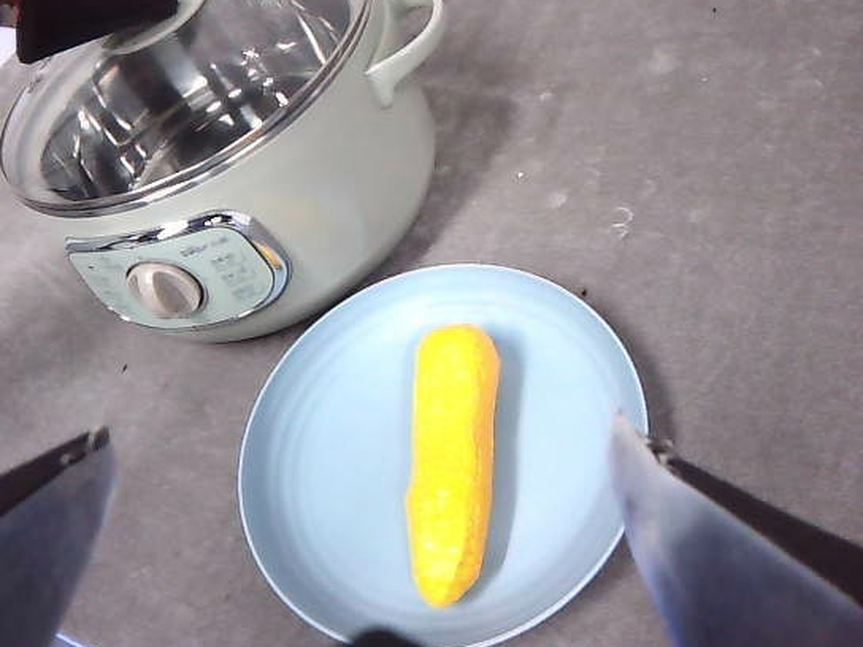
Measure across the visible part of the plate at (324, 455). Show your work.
Real size ≈ 18.8 cm
Edge pixels: (395, 629), (489, 266)
Size in the image = √((489 − 395)² + (629 − 266)²) = 375 px
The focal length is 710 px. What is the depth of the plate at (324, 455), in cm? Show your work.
Distance from the camera = focal length × real size / size in the image = 710 × 18.8 / 375 = 35.6 cm
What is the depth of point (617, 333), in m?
0.363
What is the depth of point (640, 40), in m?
0.485
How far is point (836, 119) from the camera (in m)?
0.389
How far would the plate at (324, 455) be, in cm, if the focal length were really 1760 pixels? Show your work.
Distance from the camera = focal length × real size / size in the image = 1760 × 18.8 / 375 = 88.2 cm
